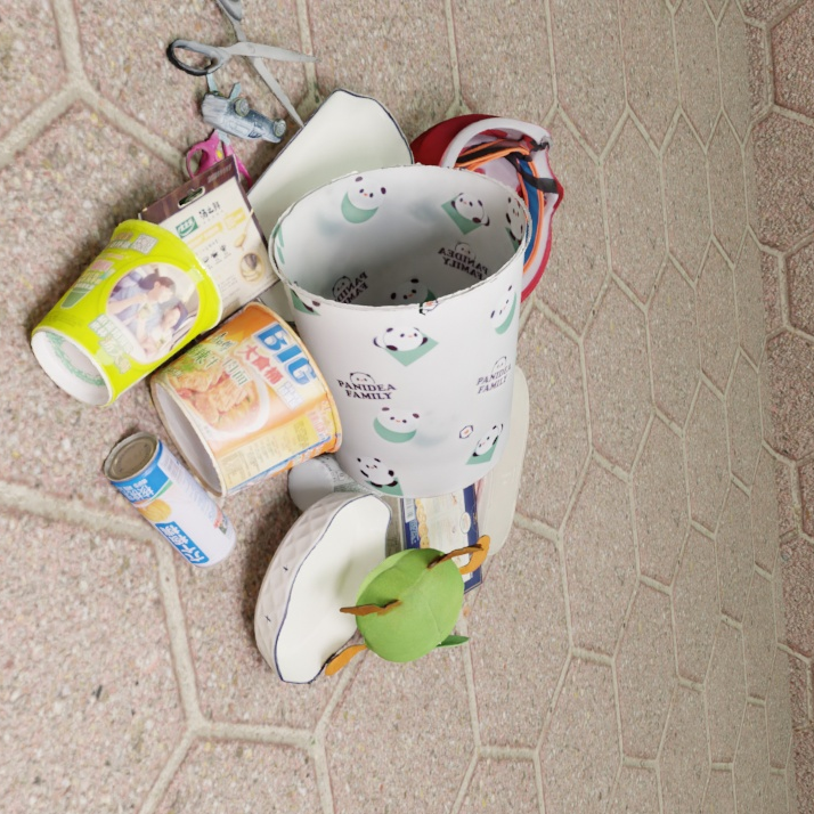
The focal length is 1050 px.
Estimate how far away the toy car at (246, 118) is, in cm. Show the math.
Edges: (201, 101), (283, 134)
True size ≈ 8.3 cm
Apparent size = sqrt((283 - 201)^2 + (134 - 101)^2) = 88 px
Distance = focal length * true size / apparent size = 1050 * 8.3 / 88 = 99.0 cm
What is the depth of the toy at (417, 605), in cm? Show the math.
Edges: (324, 673), (488, 536)
True size ≈ 22.2 cm
Apparent size = sqrt((488 - 324)^2 + (673 - 536)^2) = 214 px
Distance = focal length * true size / apparent size = 1050 * 22.2 / 214 = 108.9 cm
